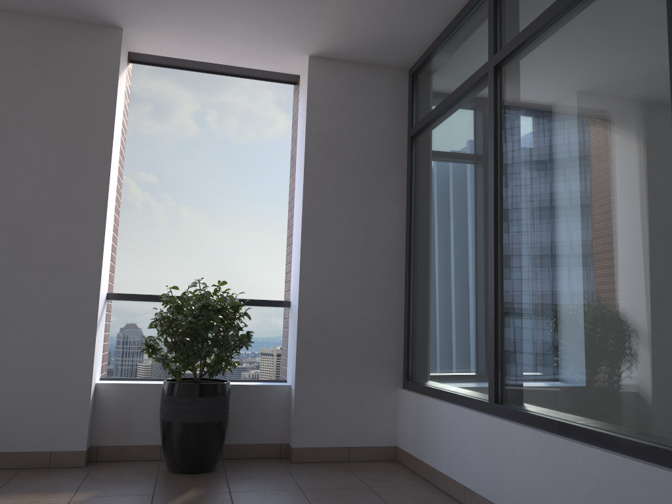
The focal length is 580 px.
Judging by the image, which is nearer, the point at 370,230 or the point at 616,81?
the point at 616,81

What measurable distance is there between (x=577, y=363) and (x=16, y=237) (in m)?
3.32

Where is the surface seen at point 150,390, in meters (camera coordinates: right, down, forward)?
(-1.24, 0.93, 3.90)

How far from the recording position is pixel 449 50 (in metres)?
3.81

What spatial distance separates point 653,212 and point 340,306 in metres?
2.43

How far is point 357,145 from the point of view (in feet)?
14.1

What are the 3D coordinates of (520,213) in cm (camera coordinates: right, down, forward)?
(91, -19, 285)

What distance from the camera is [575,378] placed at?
2.37 meters

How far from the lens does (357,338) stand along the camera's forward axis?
4.14m

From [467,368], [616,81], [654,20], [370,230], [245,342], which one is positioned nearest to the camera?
[654,20]

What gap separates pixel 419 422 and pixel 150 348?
5.78ft

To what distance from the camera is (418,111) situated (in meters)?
4.30

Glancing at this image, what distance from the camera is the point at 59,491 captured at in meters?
3.10

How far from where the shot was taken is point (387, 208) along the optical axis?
4.31 meters

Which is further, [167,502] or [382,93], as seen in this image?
[382,93]

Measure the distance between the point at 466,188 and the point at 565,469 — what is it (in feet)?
5.56

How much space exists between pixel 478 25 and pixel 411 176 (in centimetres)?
122

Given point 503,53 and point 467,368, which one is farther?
point 467,368

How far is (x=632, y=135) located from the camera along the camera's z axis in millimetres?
2144

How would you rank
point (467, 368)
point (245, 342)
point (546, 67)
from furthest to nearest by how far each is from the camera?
point (245, 342)
point (467, 368)
point (546, 67)

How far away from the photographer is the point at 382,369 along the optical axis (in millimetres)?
4153

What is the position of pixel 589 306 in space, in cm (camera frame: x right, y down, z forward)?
(101, 22, 232)

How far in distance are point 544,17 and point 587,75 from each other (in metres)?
0.47
